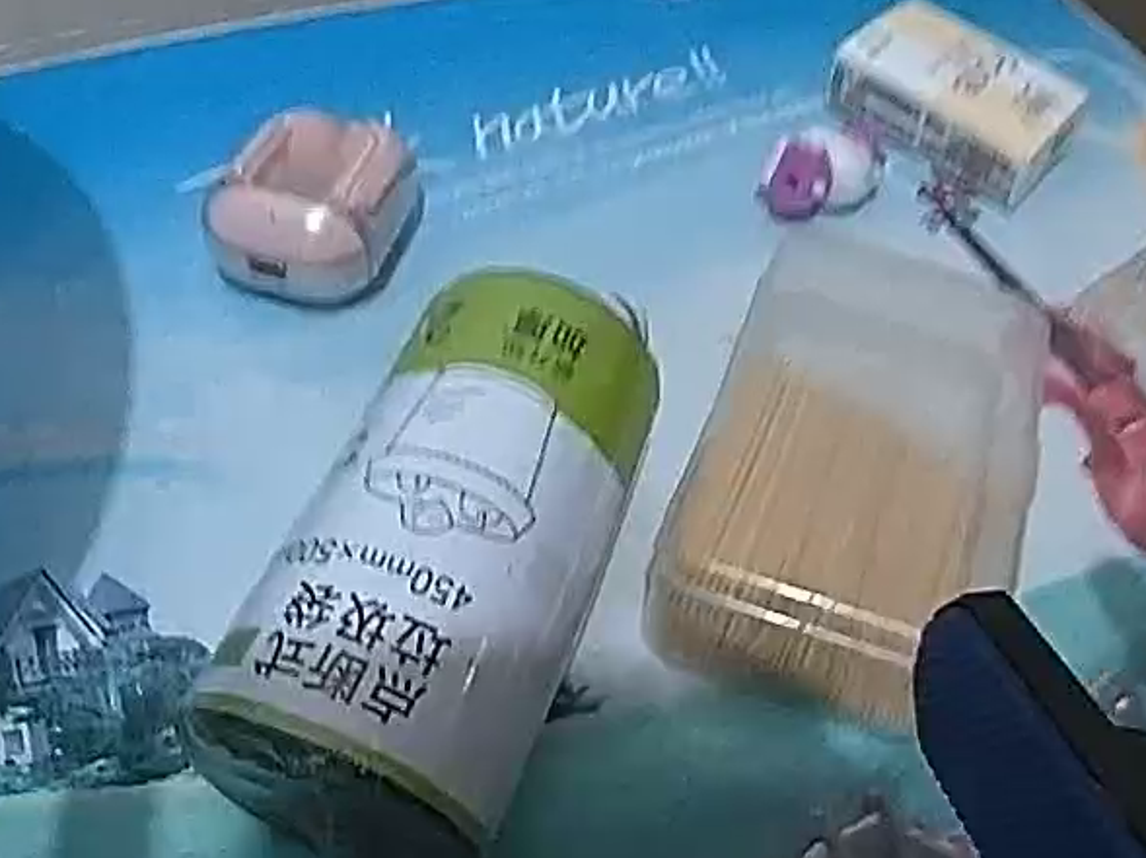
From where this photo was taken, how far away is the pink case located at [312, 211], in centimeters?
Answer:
Somewhere near 25.3 centimeters.
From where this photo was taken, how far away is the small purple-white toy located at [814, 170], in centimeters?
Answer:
Somewhere near 27.7 centimeters.
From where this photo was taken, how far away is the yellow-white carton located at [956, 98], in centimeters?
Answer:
Somewhere near 29.2 centimeters.
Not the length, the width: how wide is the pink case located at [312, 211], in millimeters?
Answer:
Something like 47 millimeters.
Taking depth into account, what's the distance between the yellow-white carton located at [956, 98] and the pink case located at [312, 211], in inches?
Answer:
Close to 6.8 inches.
